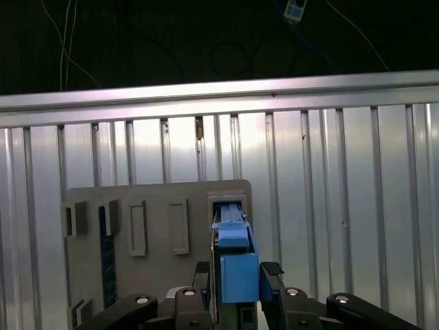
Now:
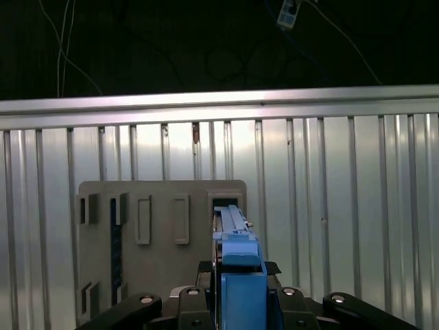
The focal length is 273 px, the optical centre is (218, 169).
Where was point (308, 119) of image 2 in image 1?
[325, 111]
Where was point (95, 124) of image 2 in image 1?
[88, 120]
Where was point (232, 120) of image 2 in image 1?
[239, 113]
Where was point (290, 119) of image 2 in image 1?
[305, 111]
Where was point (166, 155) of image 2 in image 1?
[167, 154]
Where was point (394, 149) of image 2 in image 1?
[424, 141]
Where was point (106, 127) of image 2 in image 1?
[100, 124]
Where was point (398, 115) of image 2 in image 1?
[428, 104]
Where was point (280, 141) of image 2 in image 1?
[294, 135]
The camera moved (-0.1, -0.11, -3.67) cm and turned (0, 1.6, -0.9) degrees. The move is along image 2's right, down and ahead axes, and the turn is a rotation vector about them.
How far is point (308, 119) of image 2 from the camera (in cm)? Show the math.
In image 1: (325, 111)
Lens distortion: small
Without the rotation = (325, 111) rotated by (0, -1.6, 0.9) degrees = (317, 113)
Disparity in x = 317 - 308 = 9 px, too small to triangulate
Estimated depth ≈ 34.8 cm
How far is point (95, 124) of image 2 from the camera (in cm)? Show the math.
In image 1: (88, 120)
Lens distortion: small
Without the rotation = (88, 120) rotated by (0, -1.6, 0.9) degrees = (79, 117)
Disparity in x = 79 - 95 = -16 px
Pixels from centre = 79 - 218 = -139 px
Depth = (focal length × move right - pixels from centre × move ahead) / disparity = (273 × (-0.1) - (-139) × (-3.67)) / (-16) = (-27.3 - 510.13) / (-16) = -537.43 / (-16) = 33.6 cm
